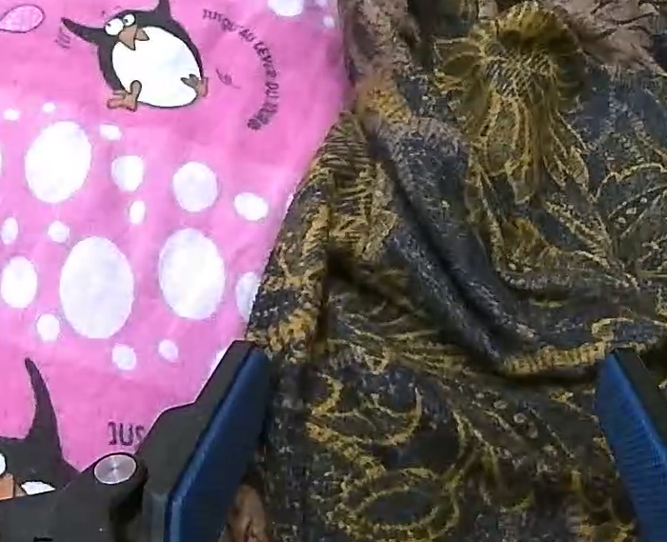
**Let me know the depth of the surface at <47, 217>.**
About 13.1 centimeters.

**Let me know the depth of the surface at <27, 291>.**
About 12.1 centimeters.

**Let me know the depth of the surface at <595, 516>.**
About 11.3 centimeters.

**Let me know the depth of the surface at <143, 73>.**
About 16.4 centimeters.

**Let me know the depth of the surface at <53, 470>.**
About 10.3 centimeters.

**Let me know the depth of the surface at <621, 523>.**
About 11.2 centimeters.

